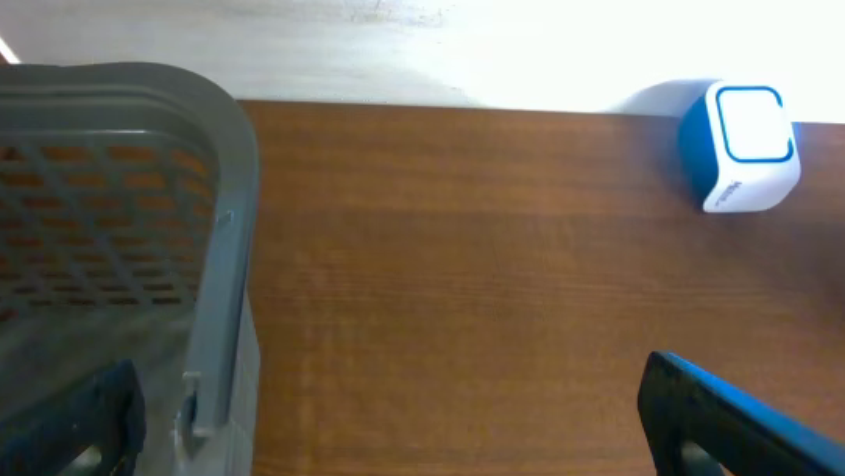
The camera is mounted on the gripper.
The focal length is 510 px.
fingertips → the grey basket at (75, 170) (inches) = 11
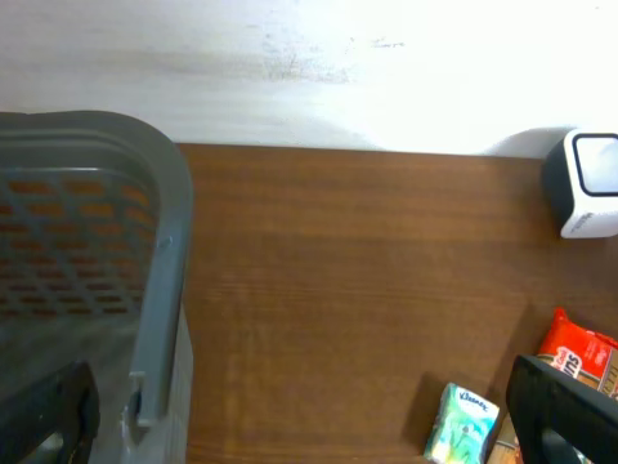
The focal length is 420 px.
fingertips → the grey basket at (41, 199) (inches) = 10
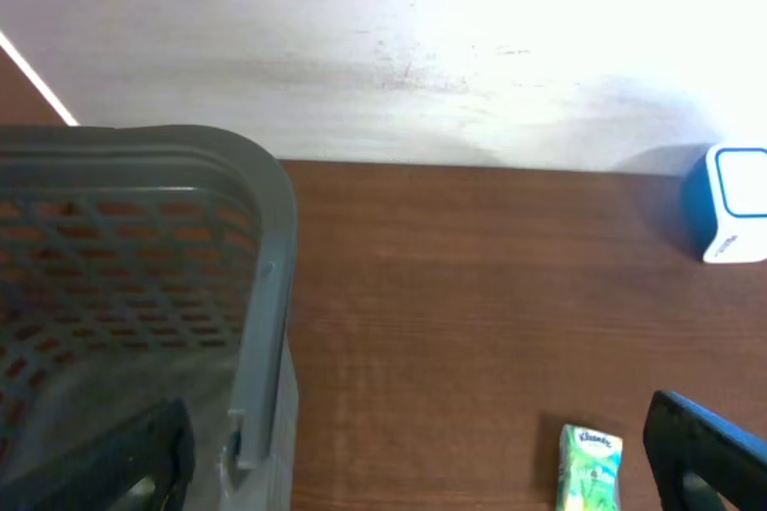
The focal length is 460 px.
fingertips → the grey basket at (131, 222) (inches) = 10
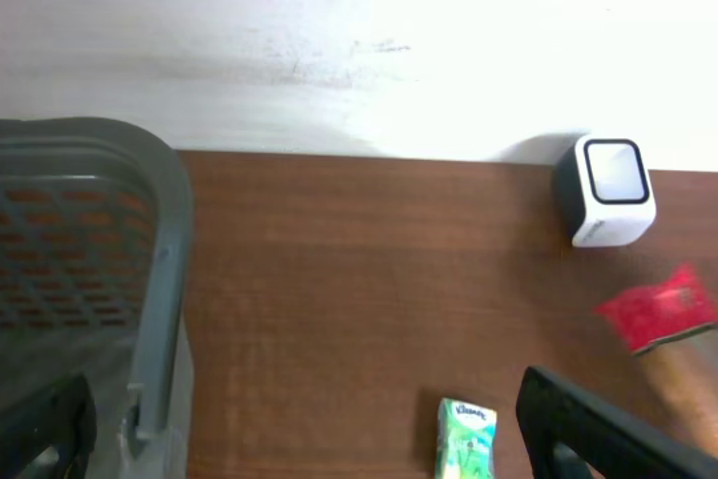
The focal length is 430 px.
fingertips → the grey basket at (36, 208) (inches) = 10
